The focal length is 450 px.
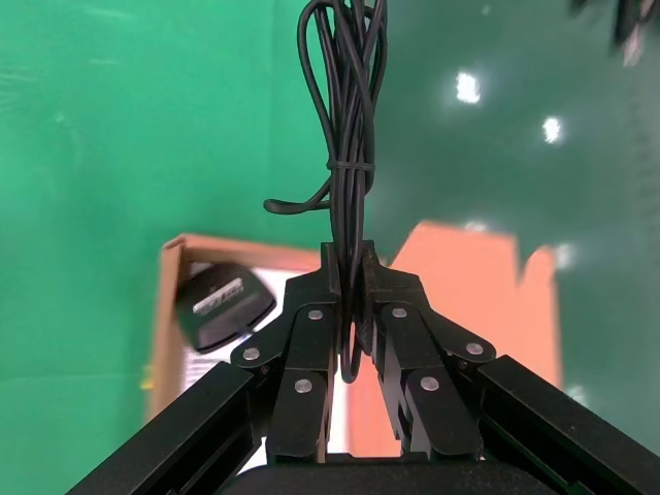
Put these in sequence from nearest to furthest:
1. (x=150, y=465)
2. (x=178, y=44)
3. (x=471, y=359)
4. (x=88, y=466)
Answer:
(x=150, y=465)
(x=471, y=359)
(x=88, y=466)
(x=178, y=44)

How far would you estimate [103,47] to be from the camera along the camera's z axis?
0.33m

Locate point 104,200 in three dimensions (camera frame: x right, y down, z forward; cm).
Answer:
(-15.5, -3.2, 30.4)

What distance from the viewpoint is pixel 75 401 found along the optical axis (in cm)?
27.1

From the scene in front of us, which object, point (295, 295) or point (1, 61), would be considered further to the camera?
point (1, 61)

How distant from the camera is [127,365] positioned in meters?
0.29

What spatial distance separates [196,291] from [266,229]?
0.09 meters

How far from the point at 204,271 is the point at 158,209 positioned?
0.06m

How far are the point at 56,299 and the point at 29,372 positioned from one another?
1.78 inches

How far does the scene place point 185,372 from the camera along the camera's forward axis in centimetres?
30.8

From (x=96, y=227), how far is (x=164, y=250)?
46 mm

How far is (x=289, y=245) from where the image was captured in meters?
0.38

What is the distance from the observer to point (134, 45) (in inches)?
13.39

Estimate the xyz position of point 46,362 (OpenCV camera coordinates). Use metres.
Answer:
(-0.172, 0.070, 0.266)

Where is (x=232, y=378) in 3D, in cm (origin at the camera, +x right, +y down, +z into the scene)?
(-2.0, 2.7, 9.3)

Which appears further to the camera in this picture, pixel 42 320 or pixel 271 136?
pixel 271 136

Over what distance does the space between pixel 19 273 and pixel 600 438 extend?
304mm

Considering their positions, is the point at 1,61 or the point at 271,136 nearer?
the point at 1,61

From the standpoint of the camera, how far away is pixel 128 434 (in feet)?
0.93

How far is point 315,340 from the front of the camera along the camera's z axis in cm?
10.6

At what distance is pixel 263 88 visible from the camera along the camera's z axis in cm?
39.7

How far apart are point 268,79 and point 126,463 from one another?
0.38 meters

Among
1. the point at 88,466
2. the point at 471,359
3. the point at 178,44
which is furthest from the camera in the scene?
the point at 178,44
